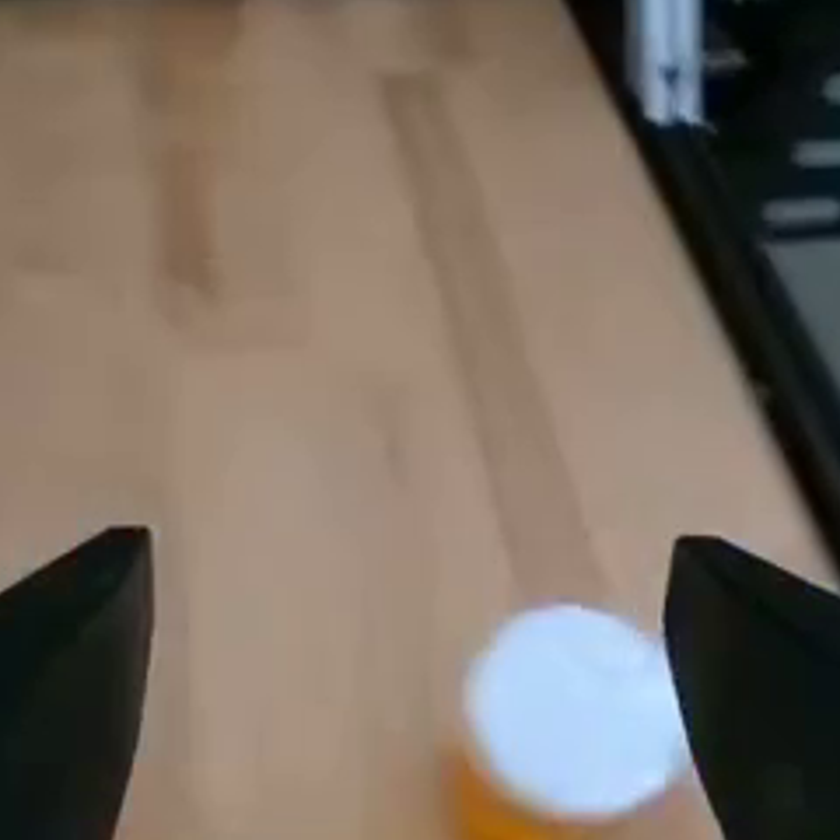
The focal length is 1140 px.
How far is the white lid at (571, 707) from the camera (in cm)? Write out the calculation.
Physical size ≈ 4.5 cm
Endpoints: (547, 607), (598, 818)
Size in pixels = sqrt((598 - 547)^2 + (818 - 607)^2) = 217 px
Depth = focal length * physical size / size in pixels = 1140 * 4.5 / 217 = 23.6 cm
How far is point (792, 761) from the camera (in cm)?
8.1
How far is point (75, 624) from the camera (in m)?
0.084
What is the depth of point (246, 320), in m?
0.401
